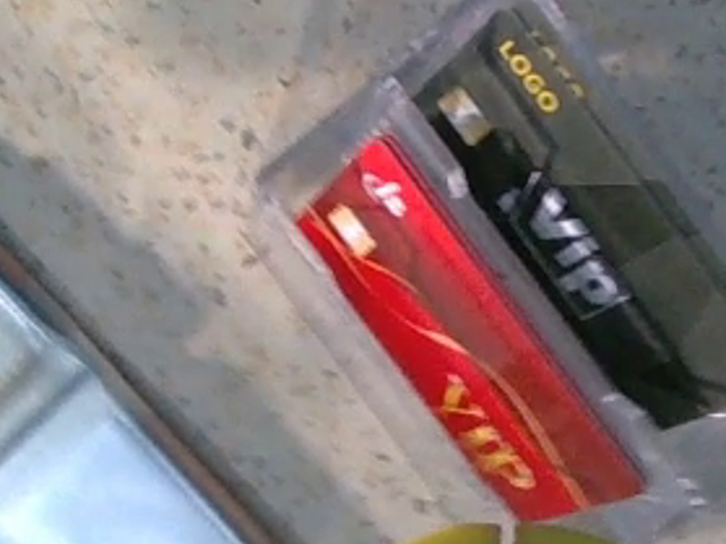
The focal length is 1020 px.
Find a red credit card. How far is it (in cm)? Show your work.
Location: (441, 311)
Opposite edges: (339, 176), (583, 506)
Apparent size = √((583 − 339)² + (506 − 176)²) = 410 px
Real size ≈ 8.4 cm
Depth = focal length × real size ÷ apparent size = 1020 × 8.4 ÷ 410 = 20.9 cm
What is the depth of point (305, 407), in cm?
24.5
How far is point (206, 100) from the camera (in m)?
0.246
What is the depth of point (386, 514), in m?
0.245
